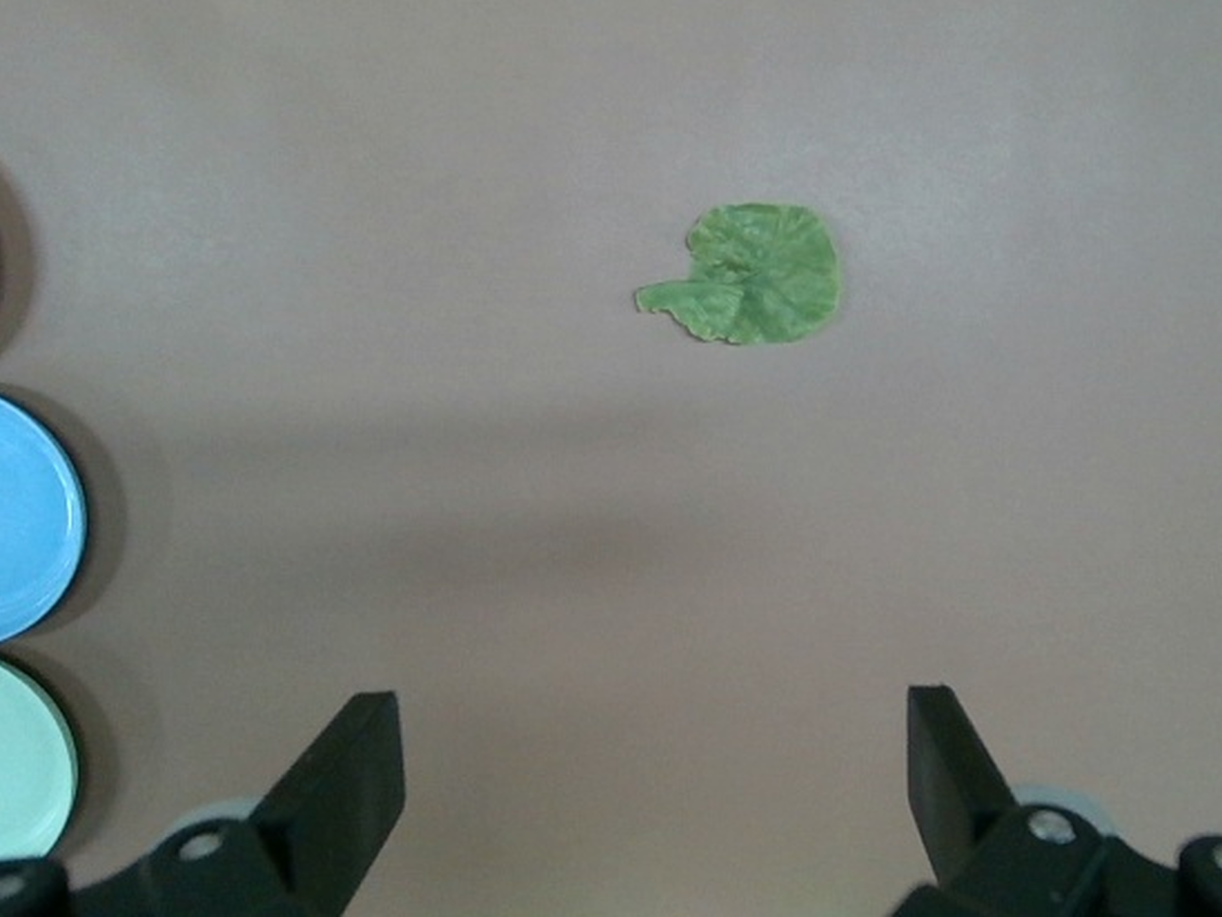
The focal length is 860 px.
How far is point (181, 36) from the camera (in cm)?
61.3
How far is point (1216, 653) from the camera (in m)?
0.652
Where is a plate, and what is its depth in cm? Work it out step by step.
Location: (36, 481)
Edge pixels: (41, 424), (41, 617)
Apparent span = 617 - 424 = 193 px
Actual span ~ 14.4 cm
Depth = focal length * actual span / apparent span = 860 * 14.4 / 193 = 64.2 cm
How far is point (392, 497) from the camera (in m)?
0.647
